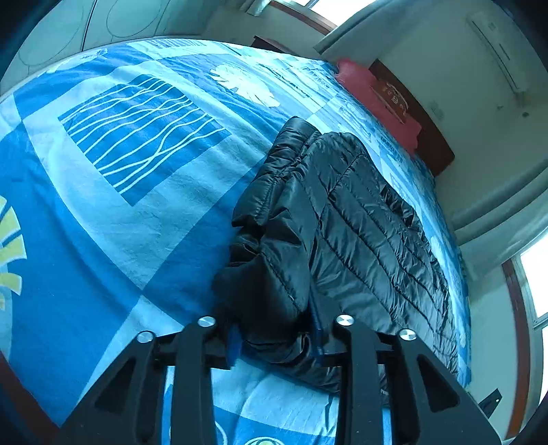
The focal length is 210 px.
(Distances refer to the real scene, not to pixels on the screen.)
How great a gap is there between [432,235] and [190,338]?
805 mm

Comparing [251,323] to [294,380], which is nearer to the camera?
[251,323]

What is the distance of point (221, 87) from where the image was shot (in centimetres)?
24.9

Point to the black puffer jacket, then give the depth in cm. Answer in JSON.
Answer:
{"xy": [356, 219], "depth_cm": 18.3}

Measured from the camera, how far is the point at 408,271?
0.675ft

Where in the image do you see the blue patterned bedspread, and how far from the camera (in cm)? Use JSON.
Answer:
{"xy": [137, 205], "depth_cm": 12.4}

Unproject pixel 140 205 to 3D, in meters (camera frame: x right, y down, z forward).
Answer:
(-0.095, -0.017, 0.125)

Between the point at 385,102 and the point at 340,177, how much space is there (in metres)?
1.409

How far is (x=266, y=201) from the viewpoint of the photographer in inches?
5.17

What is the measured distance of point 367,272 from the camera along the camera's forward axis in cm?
16.4

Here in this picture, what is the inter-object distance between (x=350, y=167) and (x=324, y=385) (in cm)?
21.8

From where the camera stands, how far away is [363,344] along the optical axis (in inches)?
2.44

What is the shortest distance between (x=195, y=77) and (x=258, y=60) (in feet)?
1.084

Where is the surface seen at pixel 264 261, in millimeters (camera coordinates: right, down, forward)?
(-5, 15, 95)

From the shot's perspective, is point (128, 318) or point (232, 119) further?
point (232, 119)

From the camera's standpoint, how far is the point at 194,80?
0.222 meters

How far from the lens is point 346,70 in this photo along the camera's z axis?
1112 mm

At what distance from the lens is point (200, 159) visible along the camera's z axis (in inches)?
6.83

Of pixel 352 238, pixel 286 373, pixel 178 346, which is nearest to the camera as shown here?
pixel 178 346
